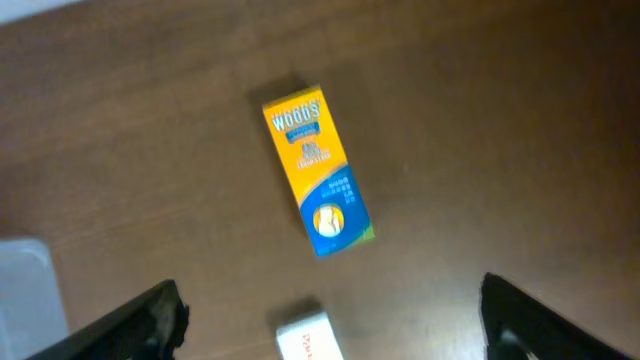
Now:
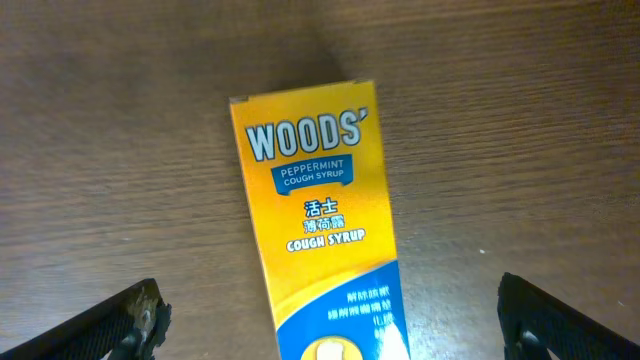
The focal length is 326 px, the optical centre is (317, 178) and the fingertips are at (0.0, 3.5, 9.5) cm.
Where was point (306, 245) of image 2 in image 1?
[306, 164]
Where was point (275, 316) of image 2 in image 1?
[298, 201]
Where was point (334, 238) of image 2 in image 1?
[317, 159]
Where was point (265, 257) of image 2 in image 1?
[289, 173]
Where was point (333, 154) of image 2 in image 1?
[309, 122]
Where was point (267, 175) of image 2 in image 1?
[283, 136]
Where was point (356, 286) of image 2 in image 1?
[332, 179]
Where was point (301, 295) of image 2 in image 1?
[308, 188]
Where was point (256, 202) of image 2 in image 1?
[280, 149]
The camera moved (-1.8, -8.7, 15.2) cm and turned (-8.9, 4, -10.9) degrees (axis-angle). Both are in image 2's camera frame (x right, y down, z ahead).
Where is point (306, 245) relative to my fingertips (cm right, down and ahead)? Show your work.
Same point in image 1: (306, 164)
Lens distortion: small
Corrected for the turn = (306, 164) rotated by (8.9, -4, 10.9) degrees = (291, 109)
Disparity in y = 109 - 245 = -136 px
Pixels from centre = 109 - 178 = -69 px
Depth = (focal length * move down - pixels from centre * move ahead) / disparity = (326 * (-8.7) - (-69) * 15.2) / (-136) = (-2836.2 - (-1048.8)) / (-136) = -1787.4 / (-136) = 13.1 cm
Right of the camera = (x - centre x) * depth / focal length = (306 - 317) * 13.1 / 326 = -0.4 cm
Down from the camera = (y - centre y) * depth / focal length = (245 - 178) * 13.1 / 326 = 2.7 cm
Offset = (right, down, depth) - fingertips = (-0.4, 2.7, 13.1) - (0.0, 3.5, 9.5) = (-0.4, -0.8, 3.6) cm
Between the fingers? no
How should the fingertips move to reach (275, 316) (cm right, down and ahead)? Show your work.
Same point in image 1: (298, 201)
Lens distortion: small
Corrected for the turn = (298, 201) rotated by (8.9, -4, 10.9) degrees = (276, 144)
Disparity in y = 144 - 316 = -172 px
Pixels from centre = 144 - 178 = -34 px
Depth = (focal length * move down - pixels from centre * move ahead) / disparity = (326 * (-8.7) - (-34) * 15.2) / (-172) = (-2836.2 - (-516.8)) / (-172) = -2319.4 / (-172) = 13.5 cm
Right of the camera = (x - centre x) * depth / focal length = (275 - 317) * 13.5 / 326 = -1.7 cm
Down from the camera = (y - centre y) * depth / focal length = (316 - 178) * 13.5 / 326 = 5.7 cm
Offset = (right, down, depth) - fingertips = (-1.7, 5.7, 13.5) - (0.0, 3.5, 9.5) = (-1.7, 2.2, 4.0) cm
Between the fingers? no
